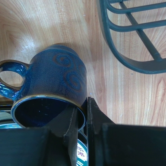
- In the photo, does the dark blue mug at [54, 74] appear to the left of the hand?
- Yep.
